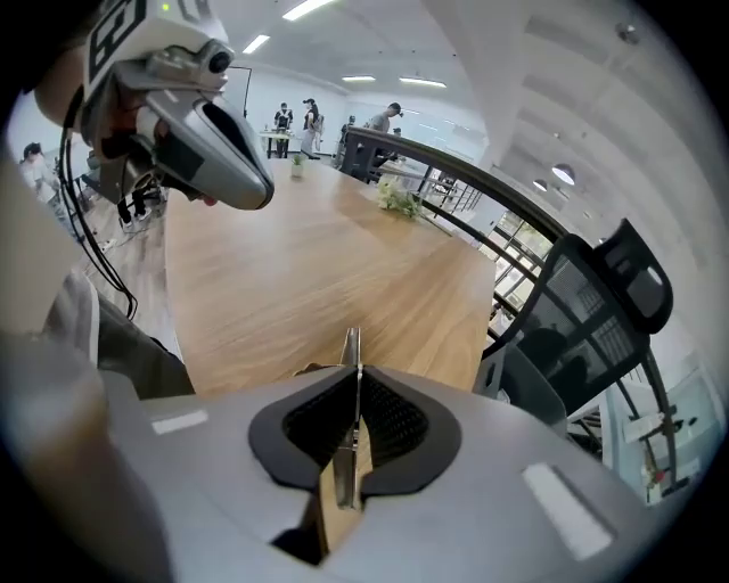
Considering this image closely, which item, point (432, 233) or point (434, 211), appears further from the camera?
point (434, 211)

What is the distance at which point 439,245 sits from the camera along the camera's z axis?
491mm

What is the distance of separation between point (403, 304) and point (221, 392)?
0.860 ft

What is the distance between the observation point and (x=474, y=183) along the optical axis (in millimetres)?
563

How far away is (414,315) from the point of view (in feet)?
0.856

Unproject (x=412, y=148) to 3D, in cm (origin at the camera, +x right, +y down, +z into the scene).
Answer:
(22.8, -62.3, 64.7)

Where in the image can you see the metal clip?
(352,342)

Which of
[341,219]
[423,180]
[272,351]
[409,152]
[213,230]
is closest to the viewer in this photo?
[272,351]

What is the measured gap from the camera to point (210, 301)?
177mm

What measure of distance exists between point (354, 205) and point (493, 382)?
0.607 m

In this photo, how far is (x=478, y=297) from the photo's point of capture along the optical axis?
1.163 ft

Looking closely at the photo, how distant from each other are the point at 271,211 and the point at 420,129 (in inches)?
229.48

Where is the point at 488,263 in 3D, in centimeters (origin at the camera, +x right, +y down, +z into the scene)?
(44.8, -7.5, 53.3)

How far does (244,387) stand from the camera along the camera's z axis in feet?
0.434

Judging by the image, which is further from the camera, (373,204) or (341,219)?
(373,204)

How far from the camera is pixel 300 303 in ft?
0.721

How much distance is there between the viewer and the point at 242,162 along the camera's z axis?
0.085m

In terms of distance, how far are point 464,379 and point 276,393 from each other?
24.1 cm
